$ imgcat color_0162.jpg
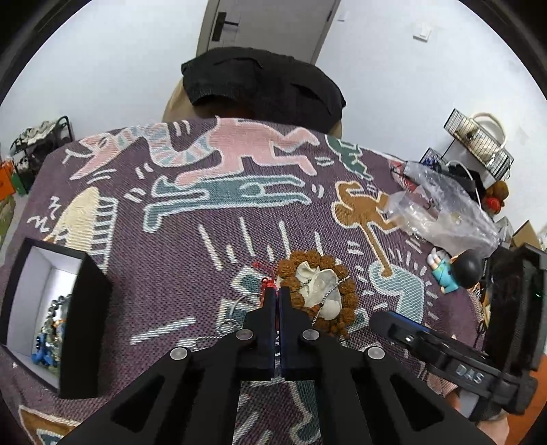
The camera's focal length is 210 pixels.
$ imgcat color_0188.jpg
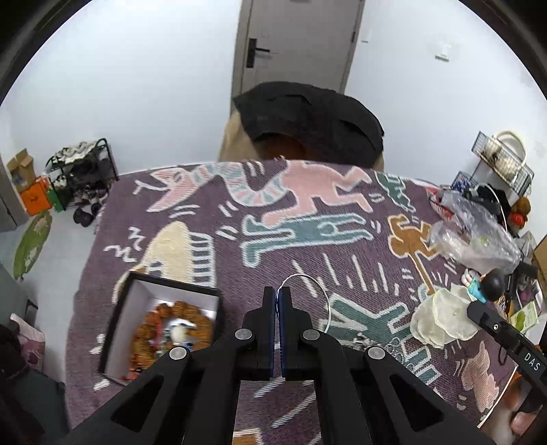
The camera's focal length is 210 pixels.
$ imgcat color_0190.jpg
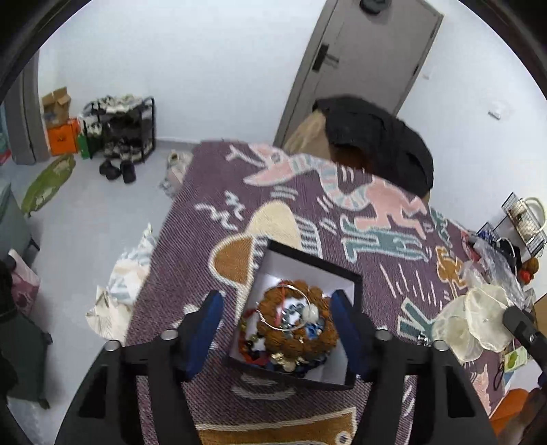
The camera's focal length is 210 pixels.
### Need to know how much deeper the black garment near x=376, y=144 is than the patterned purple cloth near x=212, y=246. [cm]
31.0

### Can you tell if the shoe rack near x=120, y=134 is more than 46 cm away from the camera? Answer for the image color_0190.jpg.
yes

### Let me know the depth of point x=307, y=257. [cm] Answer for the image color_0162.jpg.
21.5

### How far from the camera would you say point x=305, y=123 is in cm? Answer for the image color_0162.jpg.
49.4

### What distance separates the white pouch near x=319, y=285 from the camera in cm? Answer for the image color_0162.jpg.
20.1

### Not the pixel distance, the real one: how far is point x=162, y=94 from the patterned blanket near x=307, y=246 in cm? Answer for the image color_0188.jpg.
152.8

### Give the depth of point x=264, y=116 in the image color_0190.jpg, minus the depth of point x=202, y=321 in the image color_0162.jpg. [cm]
125.2

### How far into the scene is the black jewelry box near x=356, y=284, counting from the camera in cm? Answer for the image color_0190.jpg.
20.2

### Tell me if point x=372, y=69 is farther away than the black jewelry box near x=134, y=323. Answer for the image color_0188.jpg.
yes

